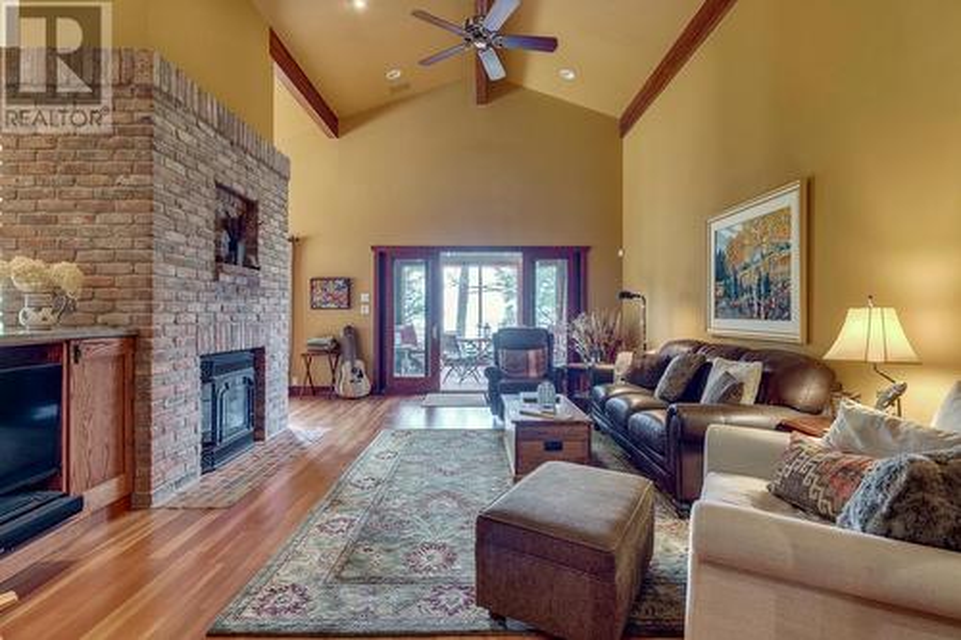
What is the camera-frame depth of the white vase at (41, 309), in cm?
285.5
